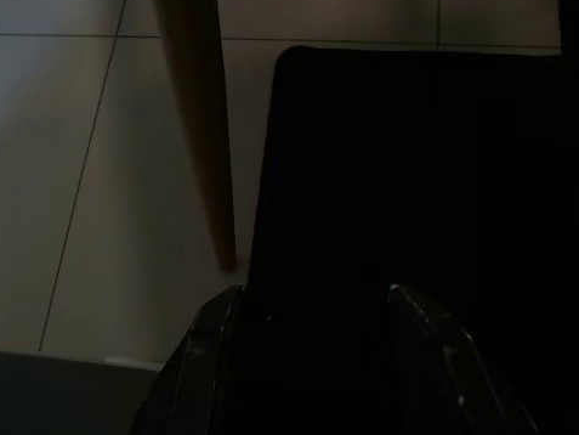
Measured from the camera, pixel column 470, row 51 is 88.2 centimetres away.
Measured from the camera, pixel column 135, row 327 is 77.2 centimetres away.
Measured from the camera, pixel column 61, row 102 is 92.4 centimetres away.
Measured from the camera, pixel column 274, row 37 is 92.4 centimetres away.
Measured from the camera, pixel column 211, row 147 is 50.8 centimetres away.
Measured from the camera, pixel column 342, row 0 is 93.9 centimetres away.
